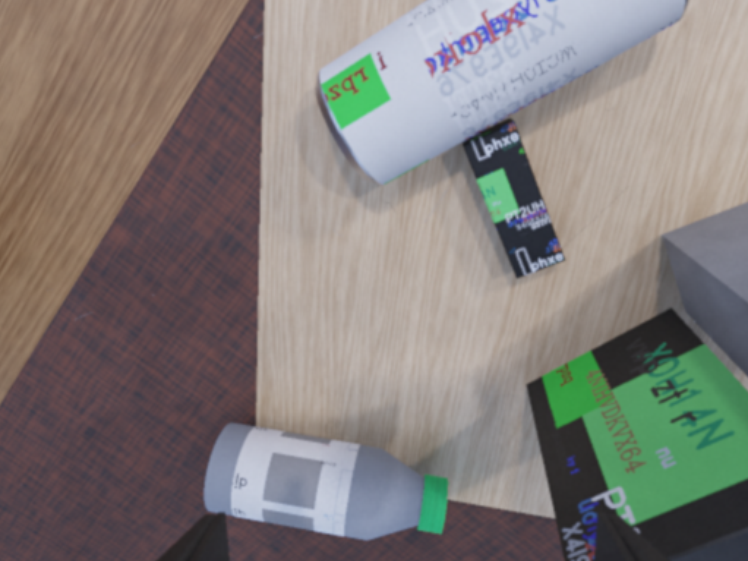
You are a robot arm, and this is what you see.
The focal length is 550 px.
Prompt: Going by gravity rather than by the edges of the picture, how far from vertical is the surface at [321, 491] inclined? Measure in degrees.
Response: 56°

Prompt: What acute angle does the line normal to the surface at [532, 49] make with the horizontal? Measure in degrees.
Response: 72°

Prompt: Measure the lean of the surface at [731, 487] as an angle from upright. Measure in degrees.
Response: 0°

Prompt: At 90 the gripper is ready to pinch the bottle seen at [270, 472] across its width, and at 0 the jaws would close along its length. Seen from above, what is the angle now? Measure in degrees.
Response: 8°

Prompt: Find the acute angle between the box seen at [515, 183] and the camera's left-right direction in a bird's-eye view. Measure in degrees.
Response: 64°

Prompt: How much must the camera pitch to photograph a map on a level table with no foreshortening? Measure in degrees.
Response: 22°

